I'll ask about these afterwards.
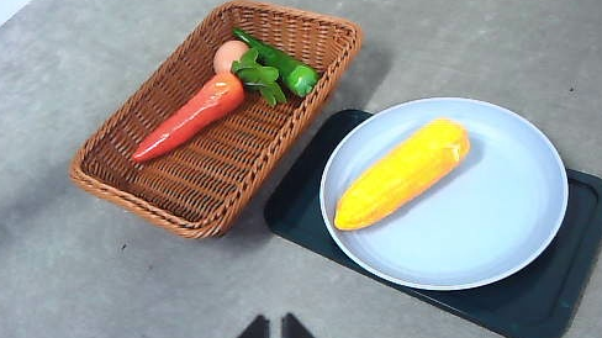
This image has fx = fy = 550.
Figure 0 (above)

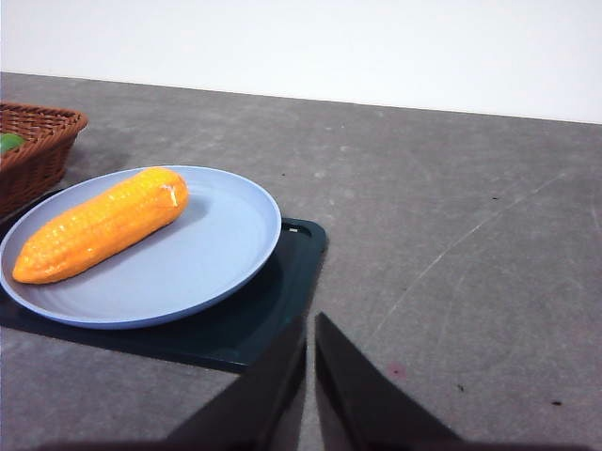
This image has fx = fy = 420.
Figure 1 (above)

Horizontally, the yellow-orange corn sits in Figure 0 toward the right.
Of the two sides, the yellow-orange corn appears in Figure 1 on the left.
